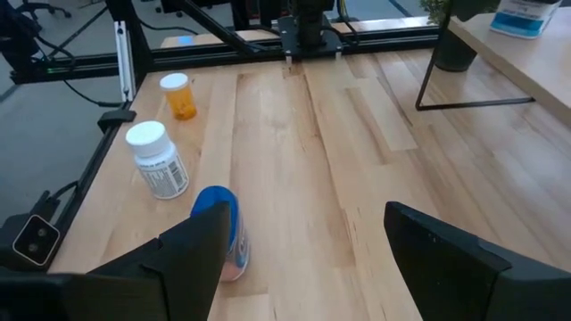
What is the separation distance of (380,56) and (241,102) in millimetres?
322

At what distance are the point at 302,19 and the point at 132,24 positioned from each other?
33.1 centimetres

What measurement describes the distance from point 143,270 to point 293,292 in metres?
0.254

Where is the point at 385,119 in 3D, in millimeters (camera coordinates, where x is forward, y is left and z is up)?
(467, -164, 69)

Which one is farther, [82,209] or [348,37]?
[348,37]

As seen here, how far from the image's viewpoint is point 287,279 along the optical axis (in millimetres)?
295

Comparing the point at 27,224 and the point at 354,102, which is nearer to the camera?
the point at 27,224

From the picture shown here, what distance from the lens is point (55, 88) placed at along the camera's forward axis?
2.158 feet

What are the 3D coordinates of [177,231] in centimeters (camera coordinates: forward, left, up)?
(7.8, 2.9, -1.9)

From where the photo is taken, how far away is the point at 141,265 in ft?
0.199

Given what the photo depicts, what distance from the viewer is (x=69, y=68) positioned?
2.042ft

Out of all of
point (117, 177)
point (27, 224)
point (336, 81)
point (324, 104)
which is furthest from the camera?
point (336, 81)

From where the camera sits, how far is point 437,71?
566 millimetres

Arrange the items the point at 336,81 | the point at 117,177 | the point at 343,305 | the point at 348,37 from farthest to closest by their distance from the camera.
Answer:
the point at 348,37 > the point at 336,81 > the point at 117,177 > the point at 343,305

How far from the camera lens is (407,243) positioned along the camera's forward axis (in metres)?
0.091

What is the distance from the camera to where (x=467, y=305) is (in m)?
0.066

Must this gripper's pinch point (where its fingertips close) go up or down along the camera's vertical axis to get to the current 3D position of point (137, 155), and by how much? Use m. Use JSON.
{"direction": "up", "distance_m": 0.027}

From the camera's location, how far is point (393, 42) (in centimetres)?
62.8

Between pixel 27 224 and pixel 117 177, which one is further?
pixel 117 177

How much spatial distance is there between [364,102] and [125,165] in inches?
15.58

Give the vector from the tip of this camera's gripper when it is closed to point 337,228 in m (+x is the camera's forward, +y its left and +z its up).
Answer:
(0.224, -0.051, -0.057)

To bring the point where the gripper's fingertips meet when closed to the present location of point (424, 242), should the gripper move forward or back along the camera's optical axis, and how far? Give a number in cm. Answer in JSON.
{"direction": "back", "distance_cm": 2.7}

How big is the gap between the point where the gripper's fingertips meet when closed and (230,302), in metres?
0.218

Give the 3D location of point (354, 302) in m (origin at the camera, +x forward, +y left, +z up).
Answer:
(0.276, -0.068, -0.134)

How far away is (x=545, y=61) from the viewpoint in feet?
0.941

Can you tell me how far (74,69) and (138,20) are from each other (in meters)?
0.197

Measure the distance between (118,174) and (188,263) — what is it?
40.1 centimetres
